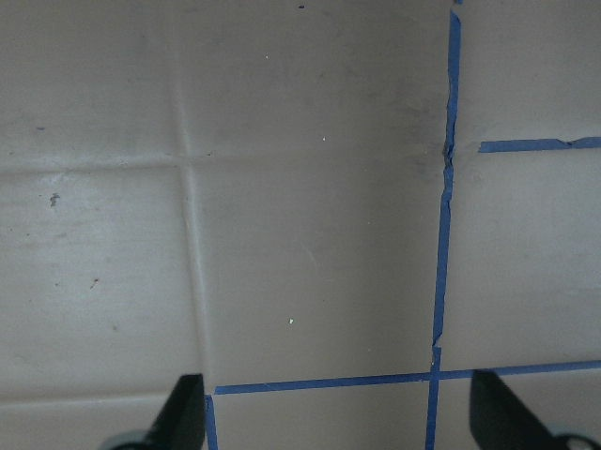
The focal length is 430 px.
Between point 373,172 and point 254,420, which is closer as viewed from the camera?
point 373,172

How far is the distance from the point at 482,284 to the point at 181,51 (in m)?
0.355

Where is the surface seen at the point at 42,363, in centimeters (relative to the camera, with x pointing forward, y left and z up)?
(43.3, 26.2, -13.9)

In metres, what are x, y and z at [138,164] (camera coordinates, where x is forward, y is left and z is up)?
(0.385, 0.147, 0.053)

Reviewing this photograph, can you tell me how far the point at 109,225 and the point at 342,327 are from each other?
0.244m

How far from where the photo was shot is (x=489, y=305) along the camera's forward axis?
0.444 m

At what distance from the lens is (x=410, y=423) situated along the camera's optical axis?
0.481 metres

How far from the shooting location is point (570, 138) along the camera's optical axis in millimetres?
400

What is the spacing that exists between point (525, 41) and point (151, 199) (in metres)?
0.356

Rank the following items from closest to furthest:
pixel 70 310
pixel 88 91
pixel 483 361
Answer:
1. pixel 88 91
2. pixel 70 310
3. pixel 483 361

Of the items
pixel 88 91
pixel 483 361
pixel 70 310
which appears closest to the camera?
pixel 88 91

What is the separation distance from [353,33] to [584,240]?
0.992ft

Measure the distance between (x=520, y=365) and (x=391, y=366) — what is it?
0.142 metres

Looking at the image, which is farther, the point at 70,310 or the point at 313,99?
the point at 70,310

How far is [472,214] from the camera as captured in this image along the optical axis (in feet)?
1.361

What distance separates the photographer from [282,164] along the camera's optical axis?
39.1 centimetres

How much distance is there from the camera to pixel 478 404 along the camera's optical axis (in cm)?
13.5

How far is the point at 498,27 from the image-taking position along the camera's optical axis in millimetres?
367

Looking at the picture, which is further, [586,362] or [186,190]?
[586,362]

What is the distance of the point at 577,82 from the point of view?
385mm

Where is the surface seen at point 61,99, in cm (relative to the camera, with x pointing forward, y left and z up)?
(36.5, 20.5, 10.5)

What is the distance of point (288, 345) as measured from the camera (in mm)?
441

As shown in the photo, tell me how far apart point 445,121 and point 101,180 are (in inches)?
12.27
